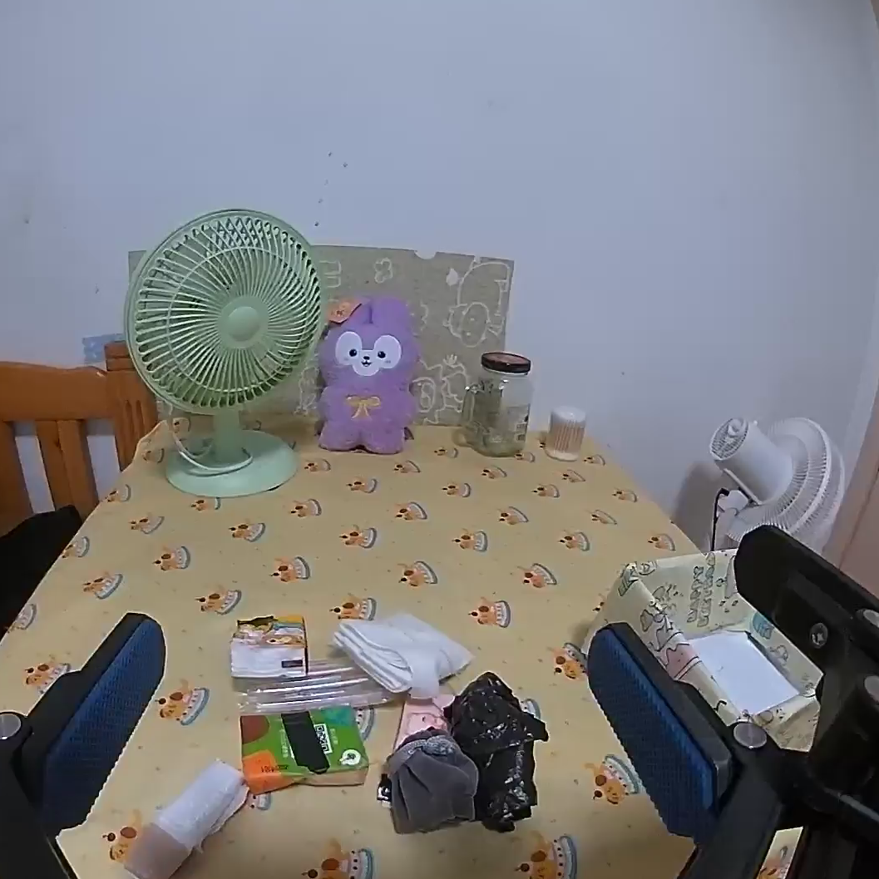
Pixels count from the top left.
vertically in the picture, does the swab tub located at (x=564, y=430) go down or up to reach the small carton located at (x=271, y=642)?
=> Down
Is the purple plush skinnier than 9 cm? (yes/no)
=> No
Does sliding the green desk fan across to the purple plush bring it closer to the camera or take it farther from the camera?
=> Farther
